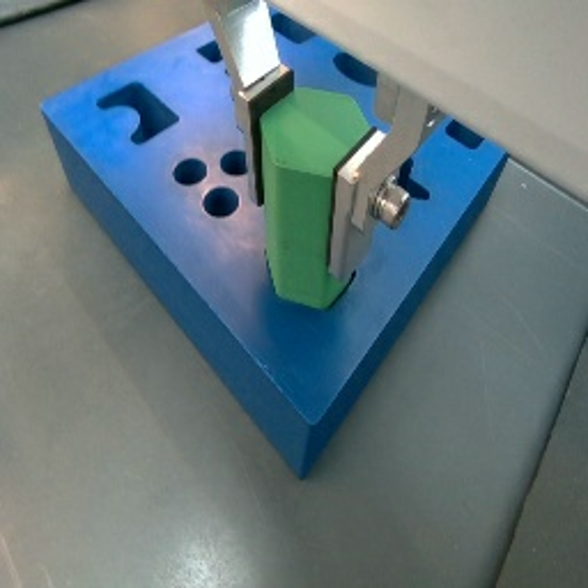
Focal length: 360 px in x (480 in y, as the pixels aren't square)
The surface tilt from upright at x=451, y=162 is 88 degrees.
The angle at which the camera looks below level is 52 degrees.
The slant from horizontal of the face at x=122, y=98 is 89 degrees.
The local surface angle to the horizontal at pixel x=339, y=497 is 0 degrees.
